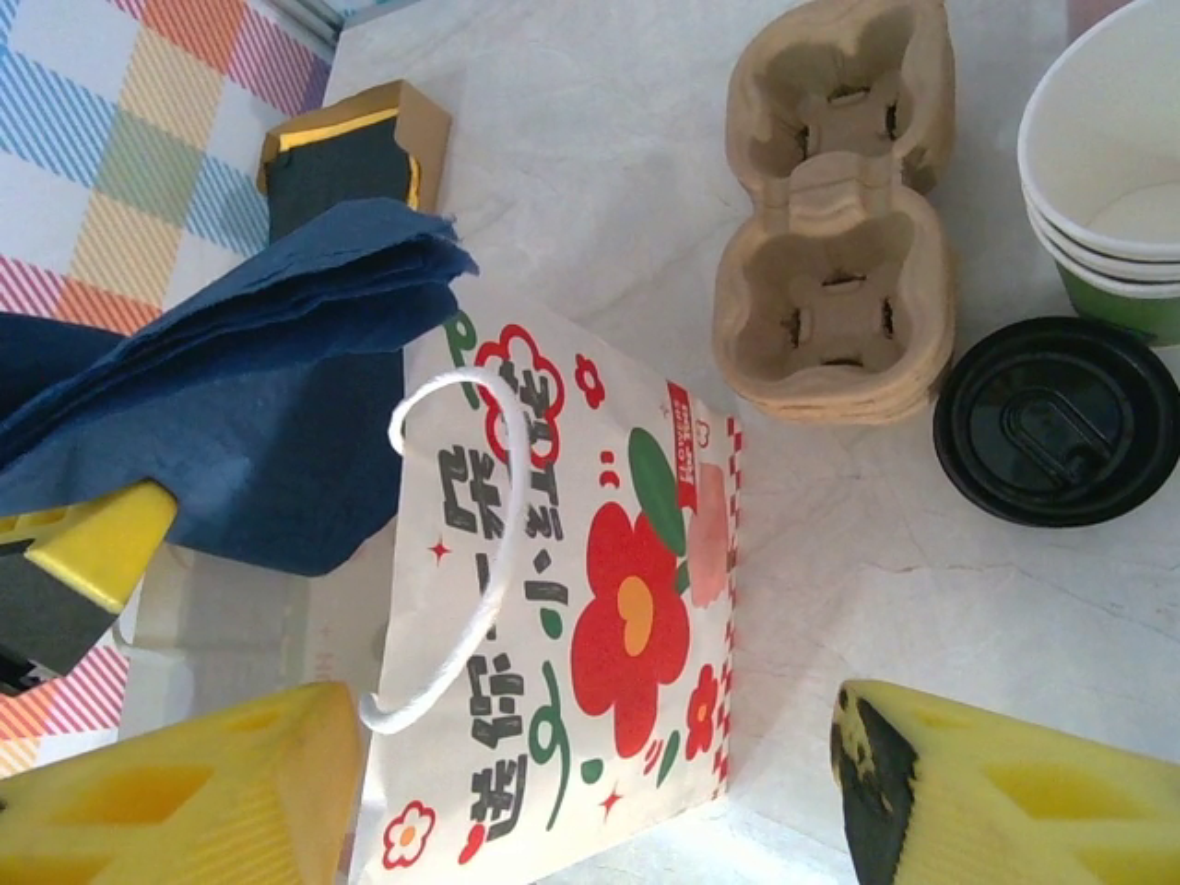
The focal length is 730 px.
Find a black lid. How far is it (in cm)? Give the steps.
Pixel: (1059, 410)
Edges: (1057, 318), (1057, 526)
Span in pixels = 526 - 318 = 208 px
Real span: about 8.9 cm
Depth = focal length * real span / span in pixels = 730 * 8.9 / 208 = 31.2 cm
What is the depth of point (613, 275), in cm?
51.1
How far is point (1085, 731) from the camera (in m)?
0.311
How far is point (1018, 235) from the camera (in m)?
0.366
